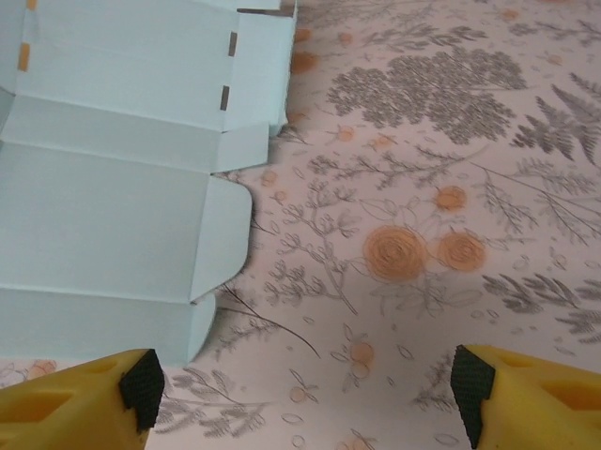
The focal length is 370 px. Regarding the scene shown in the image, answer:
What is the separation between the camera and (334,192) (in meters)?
0.26

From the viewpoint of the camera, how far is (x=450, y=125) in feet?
0.91

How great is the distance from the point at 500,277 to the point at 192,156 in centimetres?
22.8

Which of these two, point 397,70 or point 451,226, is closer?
point 451,226

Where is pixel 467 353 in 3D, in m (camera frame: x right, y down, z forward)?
(0.039, 0.031, 0.087)

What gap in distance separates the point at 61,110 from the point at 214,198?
13.1 centimetres

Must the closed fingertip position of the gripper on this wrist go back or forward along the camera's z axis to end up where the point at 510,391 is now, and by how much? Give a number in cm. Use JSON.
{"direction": "back", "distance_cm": 2.4}

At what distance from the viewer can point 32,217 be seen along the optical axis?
0.24 m

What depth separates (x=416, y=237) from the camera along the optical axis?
0.24m

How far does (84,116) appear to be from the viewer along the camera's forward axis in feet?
0.89

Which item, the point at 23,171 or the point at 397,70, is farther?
the point at 397,70

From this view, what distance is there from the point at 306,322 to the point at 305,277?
0.03 metres

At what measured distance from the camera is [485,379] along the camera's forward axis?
0.08 meters

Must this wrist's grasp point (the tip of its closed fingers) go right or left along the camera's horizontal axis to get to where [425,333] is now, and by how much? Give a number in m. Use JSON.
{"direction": "right", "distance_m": 0.069}

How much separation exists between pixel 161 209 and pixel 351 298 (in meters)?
0.15

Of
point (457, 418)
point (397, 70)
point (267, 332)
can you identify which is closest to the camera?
point (457, 418)

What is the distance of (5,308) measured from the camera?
0.681ft

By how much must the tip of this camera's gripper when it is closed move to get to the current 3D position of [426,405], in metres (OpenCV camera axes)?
(0.064, 0.059, 0.098)

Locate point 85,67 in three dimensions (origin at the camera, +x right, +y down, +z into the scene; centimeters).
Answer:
(-16.4, -11.9, 27.3)

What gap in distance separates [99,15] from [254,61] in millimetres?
119

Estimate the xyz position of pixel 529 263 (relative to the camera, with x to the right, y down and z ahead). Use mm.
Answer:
(136, 24, 218)

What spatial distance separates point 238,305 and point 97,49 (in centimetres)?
22.0

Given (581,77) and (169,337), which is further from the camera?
(581,77)

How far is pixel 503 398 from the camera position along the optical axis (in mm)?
72

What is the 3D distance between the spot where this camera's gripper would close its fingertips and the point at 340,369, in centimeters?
12.3

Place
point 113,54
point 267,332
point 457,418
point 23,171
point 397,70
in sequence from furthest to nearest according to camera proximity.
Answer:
point 397,70, point 113,54, point 23,171, point 267,332, point 457,418

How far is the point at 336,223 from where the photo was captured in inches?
9.85
